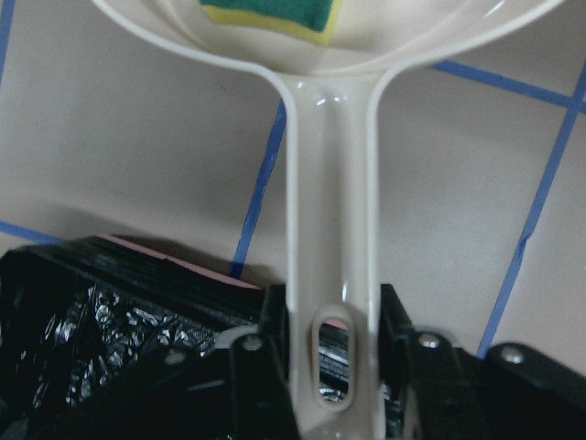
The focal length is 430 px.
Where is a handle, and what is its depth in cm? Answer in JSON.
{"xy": [332, 155], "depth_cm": 15.3}
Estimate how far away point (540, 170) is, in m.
0.369
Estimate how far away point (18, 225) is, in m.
0.366
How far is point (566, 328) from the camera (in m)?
0.388
